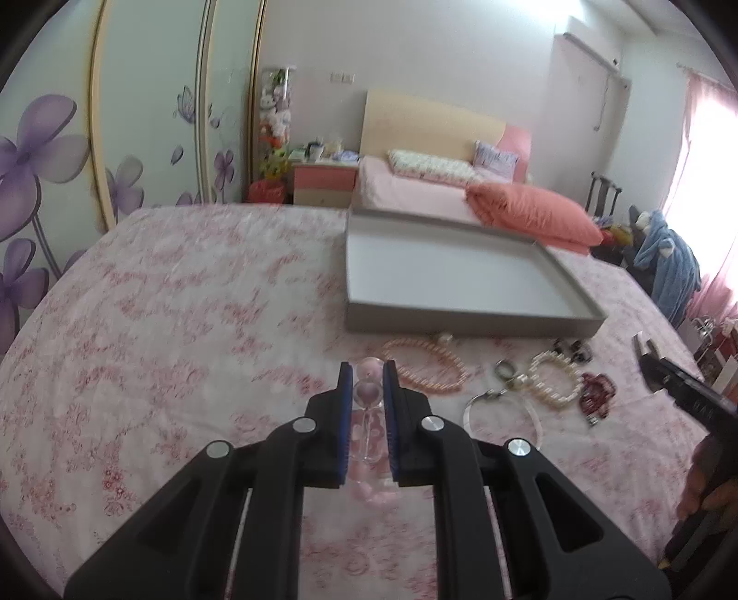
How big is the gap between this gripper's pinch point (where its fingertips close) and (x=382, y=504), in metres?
0.089

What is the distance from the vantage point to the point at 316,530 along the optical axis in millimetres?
121

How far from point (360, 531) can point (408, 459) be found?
0.365 ft

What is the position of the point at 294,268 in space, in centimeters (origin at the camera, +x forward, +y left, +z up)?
(31.0, 8.2, 3.7)

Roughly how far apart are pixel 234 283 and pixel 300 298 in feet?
0.253

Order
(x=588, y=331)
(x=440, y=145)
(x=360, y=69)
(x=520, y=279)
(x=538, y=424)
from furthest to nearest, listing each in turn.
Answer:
(x=440, y=145), (x=360, y=69), (x=520, y=279), (x=588, y=331), (x=538, y=424)

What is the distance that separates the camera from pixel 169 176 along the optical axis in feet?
3.133

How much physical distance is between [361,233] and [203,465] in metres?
0.362

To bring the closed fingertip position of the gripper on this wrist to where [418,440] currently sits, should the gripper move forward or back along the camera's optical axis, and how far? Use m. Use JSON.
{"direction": "back", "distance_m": 0.060}

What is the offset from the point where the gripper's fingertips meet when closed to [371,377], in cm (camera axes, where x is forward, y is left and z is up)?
(-0.4, -0.2, 0.0)

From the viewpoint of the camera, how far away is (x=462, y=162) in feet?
6.621

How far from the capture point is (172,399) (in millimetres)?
165

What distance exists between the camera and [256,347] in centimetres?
22.0

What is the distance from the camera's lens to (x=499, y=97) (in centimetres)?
176.8

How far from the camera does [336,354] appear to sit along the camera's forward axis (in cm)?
22.8

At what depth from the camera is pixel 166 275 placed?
0.270 metres

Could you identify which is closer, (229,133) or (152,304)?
(152,304)

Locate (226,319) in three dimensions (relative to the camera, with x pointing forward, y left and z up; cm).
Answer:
(23.7, 13.0, -1.7)

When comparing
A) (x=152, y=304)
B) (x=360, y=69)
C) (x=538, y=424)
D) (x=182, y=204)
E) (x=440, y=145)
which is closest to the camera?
(x=538, y=424)

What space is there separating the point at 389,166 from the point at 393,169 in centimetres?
7.3

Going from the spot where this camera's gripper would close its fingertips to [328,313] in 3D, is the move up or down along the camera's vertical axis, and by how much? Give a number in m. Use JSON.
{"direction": "up", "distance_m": 0.023}

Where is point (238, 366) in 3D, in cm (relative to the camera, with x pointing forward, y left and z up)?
(20.2, 10.2, -5.1)

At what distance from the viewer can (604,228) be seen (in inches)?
68.74

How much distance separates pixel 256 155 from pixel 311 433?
237.4 centimetres

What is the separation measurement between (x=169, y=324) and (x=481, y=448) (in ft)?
0.871

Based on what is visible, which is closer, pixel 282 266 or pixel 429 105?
pixel 282 266

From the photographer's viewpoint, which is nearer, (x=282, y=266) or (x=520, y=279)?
(x=282, y=266)
